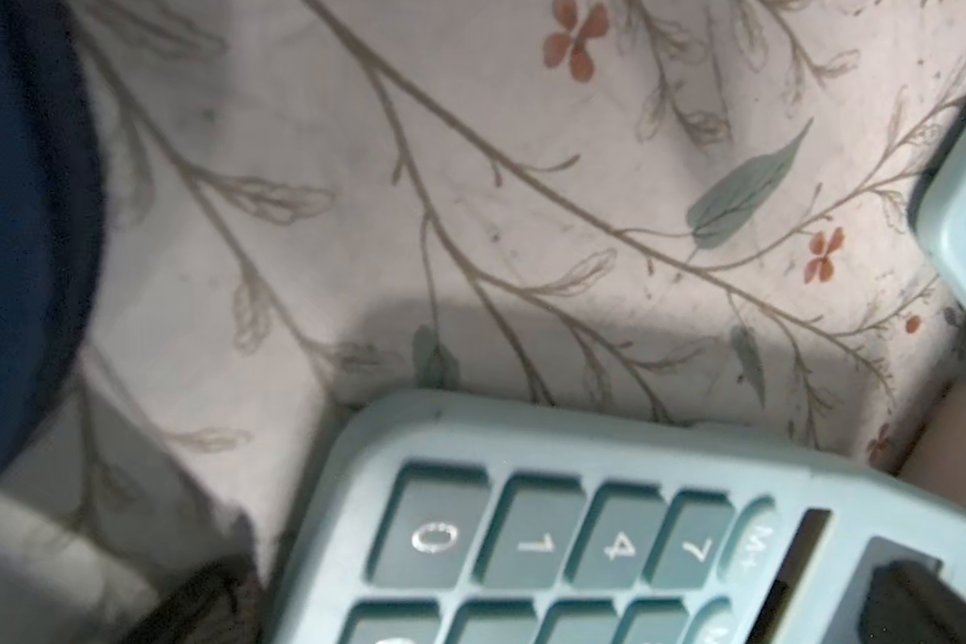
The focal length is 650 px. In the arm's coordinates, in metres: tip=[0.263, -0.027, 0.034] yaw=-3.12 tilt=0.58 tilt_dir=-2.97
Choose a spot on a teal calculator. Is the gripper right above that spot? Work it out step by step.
Teal calculator: pixel (566, 617)
Spot straight below the gripper: (524, 560)
Gap right in the image ≈ 0.007 m
Gap up in the image ≈ -0.015 m
Image right, in the arm's axes = (cos(yaw), sin(yaw)) = (cos(-3.12), sin(-3.12)) = (-1.000, -0.022)
Image up, in the arm's axes = (-sin(yaw), cos(yaw)) = (0.022, -1.000)
Move = gap right × image right + gap up × image up = 0.007 × (-1.000, -0.022) + (-0.015) × (0.022, -1.000) = (-0.007, 0.015) m
Goal = tip + move = (0.263, -0.027) + (-0.007, 0.015) = (0.256, -0.012) m
Length of the move = √((-0.007)² + 0.015²) = 0.017 m
Lined up (within 0.02 m)? 0.017 < 0.02, so yes
